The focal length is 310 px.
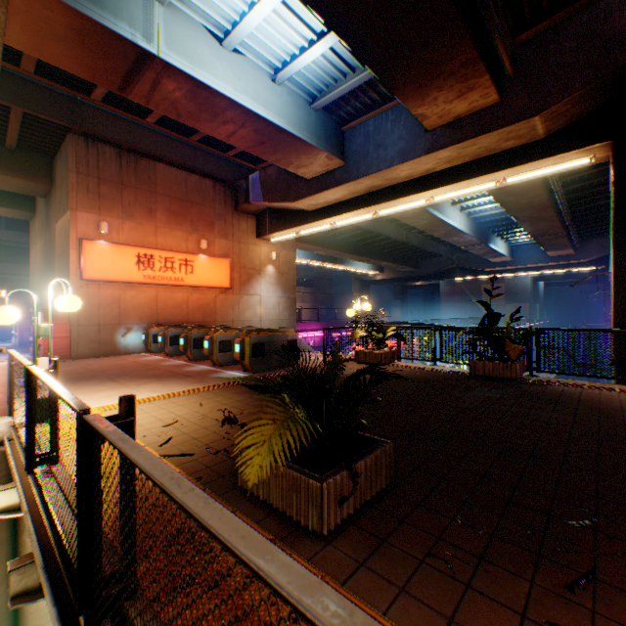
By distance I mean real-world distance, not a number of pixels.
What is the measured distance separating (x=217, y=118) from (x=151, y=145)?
22.7 ft

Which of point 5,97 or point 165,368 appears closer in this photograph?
point 165,368

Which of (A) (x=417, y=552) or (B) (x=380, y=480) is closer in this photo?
(A) (x=417, y=552)

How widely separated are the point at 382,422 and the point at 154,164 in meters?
15.4

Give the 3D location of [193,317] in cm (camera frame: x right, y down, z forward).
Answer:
(-604, 22, 1578)

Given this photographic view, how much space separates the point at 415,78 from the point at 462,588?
9.93 m

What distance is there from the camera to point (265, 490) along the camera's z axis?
2.70 metres

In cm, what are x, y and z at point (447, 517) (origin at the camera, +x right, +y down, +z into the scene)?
(110, 168, 256)

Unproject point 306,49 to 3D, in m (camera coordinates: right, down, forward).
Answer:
(-0.18, -7.40, 8.79)

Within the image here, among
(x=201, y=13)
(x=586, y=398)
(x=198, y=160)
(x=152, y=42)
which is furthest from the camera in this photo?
(x=198, y=160)

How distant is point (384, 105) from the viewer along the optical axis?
1105 cm

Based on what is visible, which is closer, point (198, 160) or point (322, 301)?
point (198, 160)

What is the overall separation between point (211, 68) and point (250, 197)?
27.9ft

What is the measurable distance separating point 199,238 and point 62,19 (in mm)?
10004

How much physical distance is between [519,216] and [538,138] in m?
12.2

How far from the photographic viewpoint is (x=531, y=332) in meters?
7.70

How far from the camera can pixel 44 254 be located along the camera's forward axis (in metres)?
16.6

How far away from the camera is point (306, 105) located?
10.9 m

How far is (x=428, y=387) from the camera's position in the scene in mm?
6984

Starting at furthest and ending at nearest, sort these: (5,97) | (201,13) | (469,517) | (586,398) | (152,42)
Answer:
(5,97) → (201,13) → (152,42) → (586,398) → (469,517)

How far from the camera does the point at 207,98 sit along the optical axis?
8641 millimetres

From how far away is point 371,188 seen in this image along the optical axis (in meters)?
12.9

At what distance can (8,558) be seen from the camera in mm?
4762
